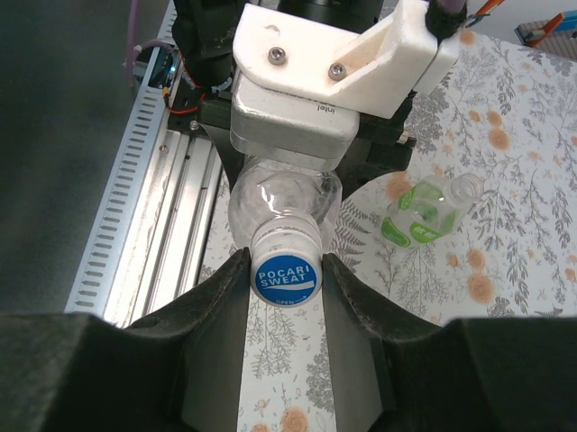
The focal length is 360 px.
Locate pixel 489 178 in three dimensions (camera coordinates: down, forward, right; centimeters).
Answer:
(-5.7, 55.7, 31.5)

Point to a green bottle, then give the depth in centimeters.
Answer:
(424, 217), 38.9 centimeters

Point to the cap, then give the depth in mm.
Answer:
(286, 271), 139 mm

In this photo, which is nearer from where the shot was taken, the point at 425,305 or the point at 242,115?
the point at 242,115

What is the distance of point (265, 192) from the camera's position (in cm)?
16.8

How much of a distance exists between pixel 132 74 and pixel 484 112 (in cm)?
56.1

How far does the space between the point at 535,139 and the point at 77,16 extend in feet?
2.47

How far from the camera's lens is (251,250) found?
0.15 meters

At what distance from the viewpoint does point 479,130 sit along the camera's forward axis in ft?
1.92

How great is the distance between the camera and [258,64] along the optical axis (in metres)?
0.11

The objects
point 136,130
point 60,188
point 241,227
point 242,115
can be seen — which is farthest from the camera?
point 136,130

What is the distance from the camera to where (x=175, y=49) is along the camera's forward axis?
1.686 ft

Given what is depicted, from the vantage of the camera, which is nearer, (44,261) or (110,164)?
(44,261)

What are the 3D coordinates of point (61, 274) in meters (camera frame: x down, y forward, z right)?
(0.067, 0.394, -0.256)

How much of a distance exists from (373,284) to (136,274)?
293 millimetres

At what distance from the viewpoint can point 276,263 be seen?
0.14 m

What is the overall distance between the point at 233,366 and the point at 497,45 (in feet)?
2.56

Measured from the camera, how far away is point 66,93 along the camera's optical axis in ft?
1.52

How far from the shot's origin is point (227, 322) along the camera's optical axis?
0.311 feet
